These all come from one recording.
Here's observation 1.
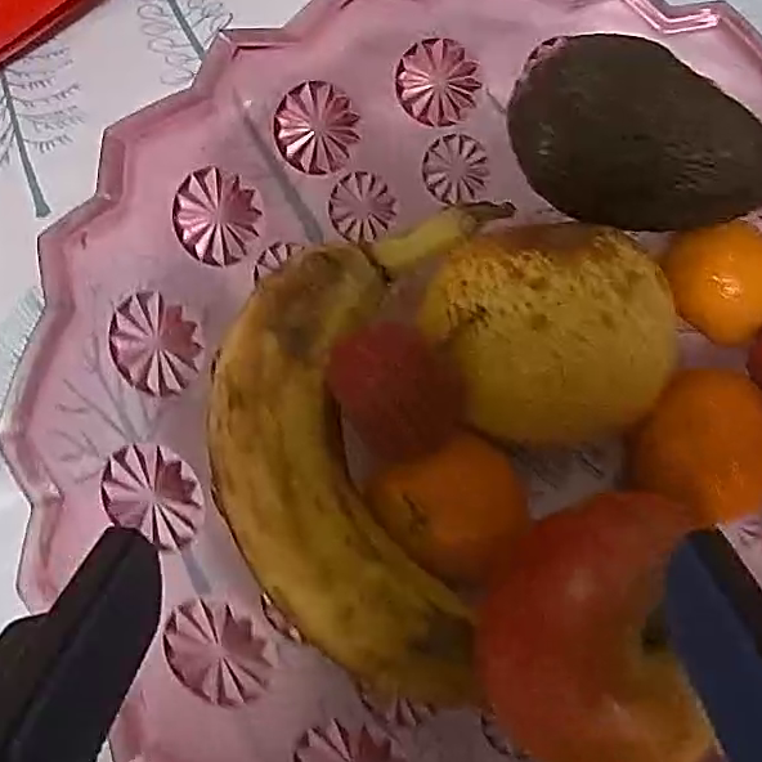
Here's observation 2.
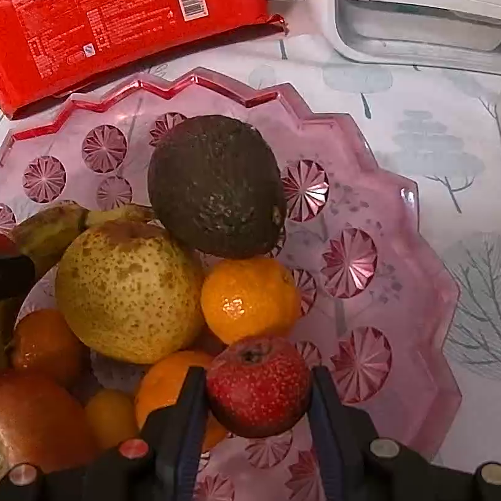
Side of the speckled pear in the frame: left.
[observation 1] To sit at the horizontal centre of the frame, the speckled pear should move left.
